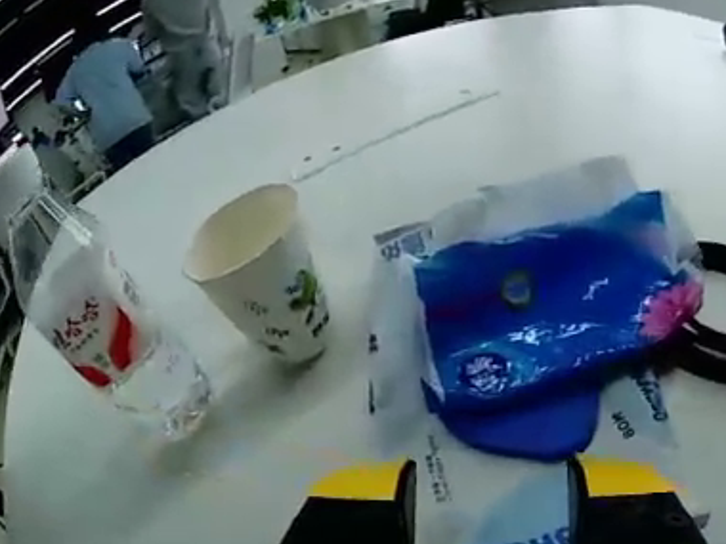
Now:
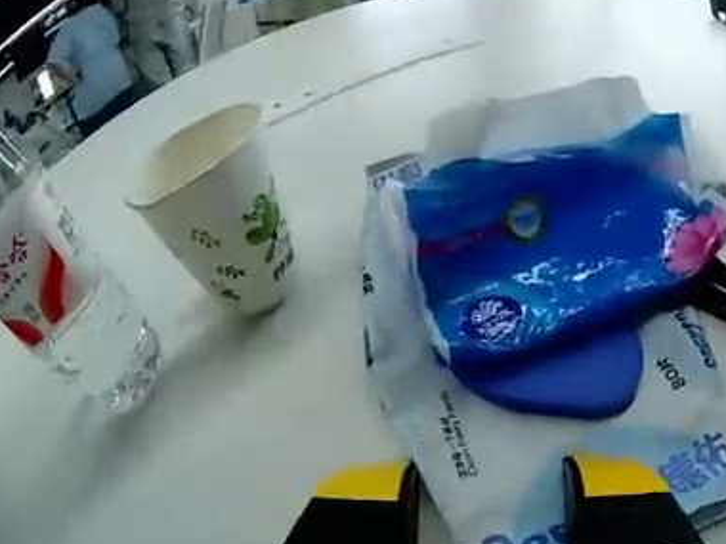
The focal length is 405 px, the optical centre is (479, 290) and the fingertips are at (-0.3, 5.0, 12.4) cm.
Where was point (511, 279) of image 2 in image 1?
[503, 338]
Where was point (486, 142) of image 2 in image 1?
[485, 221]
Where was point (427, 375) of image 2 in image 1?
[418, 420]
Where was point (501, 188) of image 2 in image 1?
[496, 264]
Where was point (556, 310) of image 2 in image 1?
[535, 368]
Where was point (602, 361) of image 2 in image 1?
[564, 414]
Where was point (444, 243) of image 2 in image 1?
[447, 308]
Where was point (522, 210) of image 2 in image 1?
[514, 281]
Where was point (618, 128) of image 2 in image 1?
[605, 206]
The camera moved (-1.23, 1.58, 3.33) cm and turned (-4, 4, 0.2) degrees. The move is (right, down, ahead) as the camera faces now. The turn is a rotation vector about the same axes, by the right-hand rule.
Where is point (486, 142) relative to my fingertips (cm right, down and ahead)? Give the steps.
Same point in image 1: (485, 221)
Lens distortion: too large to triangulate
Estimated depth ≈ 14.4 cm
Right of the camera ≈ 0.2 cm
Down from the camera ≈ -5.5 cm
From the fingertips = (right, down, depth) - fingertips = (0.2, -5.5, 14.4) - (-0.3, 5.0, 12.4) = (0.5, -10.5, 2.0) cm
Between the fingers? no
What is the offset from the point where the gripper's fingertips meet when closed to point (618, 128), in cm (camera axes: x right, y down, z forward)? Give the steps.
Same point in image 1: (605, 206)
Lens distortion: too large to triangulate
Estimated depth ≈ 15.9 cm
Right of the camera ≈ 6.0 cm
Down from the camera ≈ -7.0 cm
From the fingertips = (right, down, depth) - fingertips = (6.0, -7.0, 15.9) - (-0.3, 5.0, 12.4) = (6.3, -12.0, 3.5) cm
Between the fingers? no
